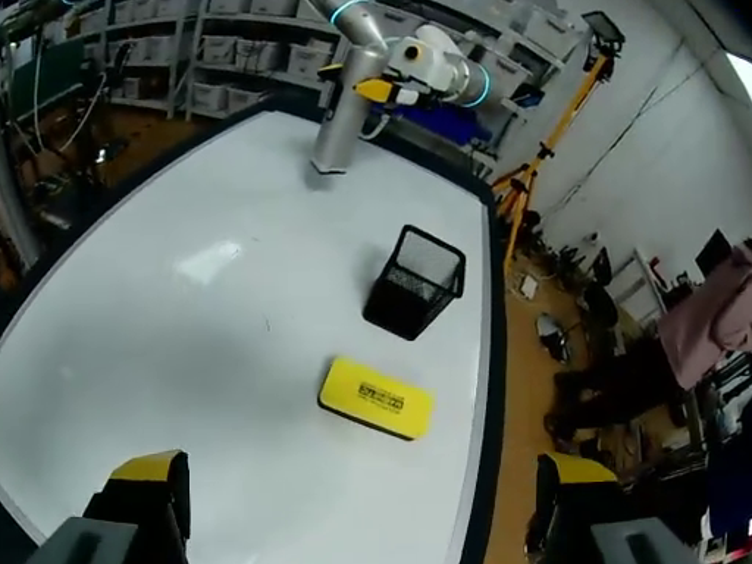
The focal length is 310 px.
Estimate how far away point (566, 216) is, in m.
2.148
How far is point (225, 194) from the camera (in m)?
0.404
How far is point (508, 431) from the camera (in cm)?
130.4
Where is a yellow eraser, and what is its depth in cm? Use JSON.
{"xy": [360, 394], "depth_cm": 28.8}
